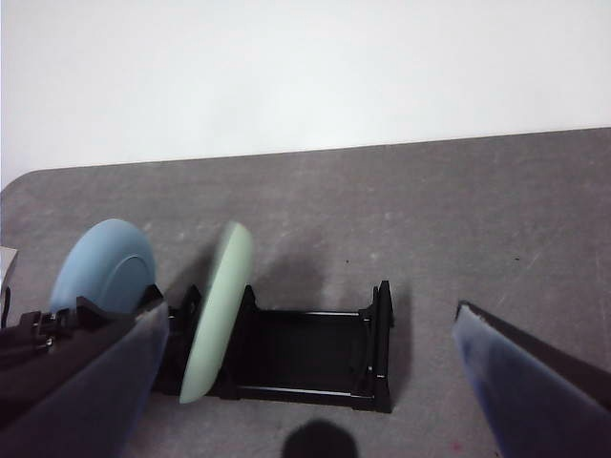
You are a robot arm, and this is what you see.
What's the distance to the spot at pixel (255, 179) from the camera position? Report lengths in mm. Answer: 808 millimeters.
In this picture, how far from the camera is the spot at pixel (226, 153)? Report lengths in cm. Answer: 88.7 centimeters.
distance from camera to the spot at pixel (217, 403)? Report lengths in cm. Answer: 50.5 centimeters.
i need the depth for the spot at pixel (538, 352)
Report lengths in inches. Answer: 3.8 inches.
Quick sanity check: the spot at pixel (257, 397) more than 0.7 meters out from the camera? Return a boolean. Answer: False
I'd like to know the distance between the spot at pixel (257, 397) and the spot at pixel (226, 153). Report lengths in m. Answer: 0.536 meters.
